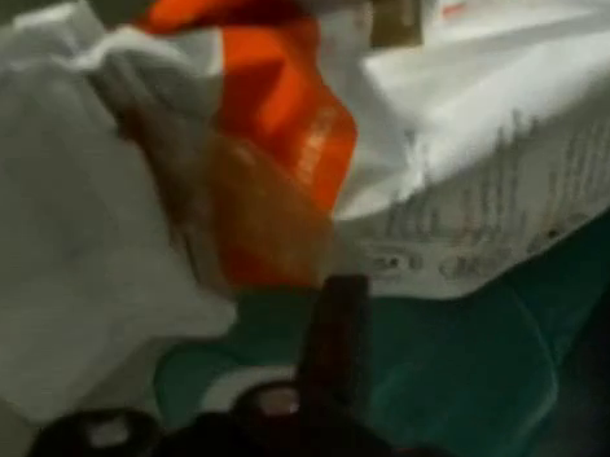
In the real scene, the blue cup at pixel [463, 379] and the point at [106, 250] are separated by 102 mm, point to point.
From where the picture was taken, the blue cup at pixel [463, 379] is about 224 mm away.
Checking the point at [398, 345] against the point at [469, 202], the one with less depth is the point at [469, 202].
